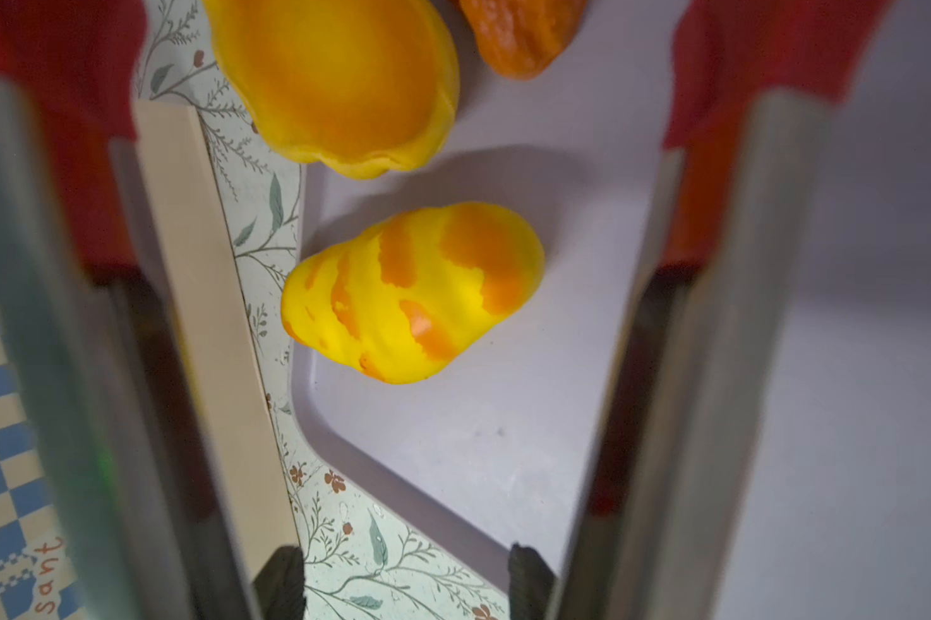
Q1. After releasing the orange-brown croissant near column 520, row 13, which way in the camera image should the wrist move to get to the rounded orange-yellow bun near column 330, row 59, left or right?
A1. Left.

Q2. In pixel coordinates with the origin at the top-left and y increasing downward, which has the smaller y value: the rounded orange-yellow bun near column 330, row 59 or the striped yellow loaf near column 412, row 296?
A2. The rounded orange-yellow bun.

Q3. If this photo were printed on thin paper and viewed through the back against a light, would the orange-brown croissant near column 520, row 13 appear to the left or right of the rounded orange-yellow bun near column 330, row 59?
A3. Left.

